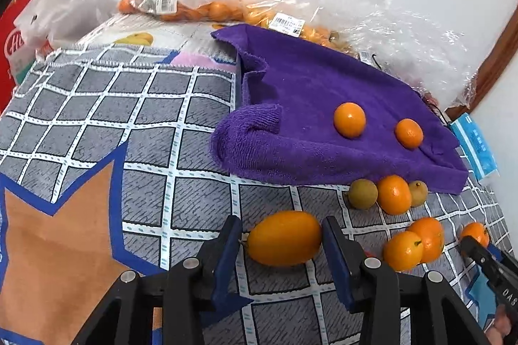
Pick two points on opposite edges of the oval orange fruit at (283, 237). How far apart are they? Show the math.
Real span: about 3.1 cm
Edge pixels: (283, 210), (283, 267)
Apparent span = 267 - 210 = 57 px
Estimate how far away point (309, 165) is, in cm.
14.1
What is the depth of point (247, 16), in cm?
32.4
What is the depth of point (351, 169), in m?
0.157
